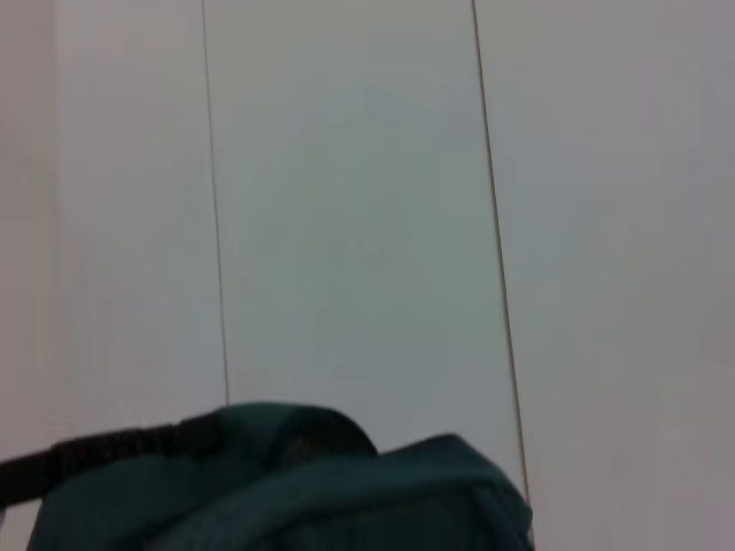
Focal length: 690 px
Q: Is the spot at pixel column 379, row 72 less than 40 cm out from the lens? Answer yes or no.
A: no
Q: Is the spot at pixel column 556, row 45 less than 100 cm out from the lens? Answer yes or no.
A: yes
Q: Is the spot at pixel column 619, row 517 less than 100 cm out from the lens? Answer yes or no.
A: yes
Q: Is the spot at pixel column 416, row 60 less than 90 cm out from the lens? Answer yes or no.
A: yes
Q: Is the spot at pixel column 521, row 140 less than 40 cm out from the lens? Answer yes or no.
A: no
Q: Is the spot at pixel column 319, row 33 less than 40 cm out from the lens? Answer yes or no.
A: no
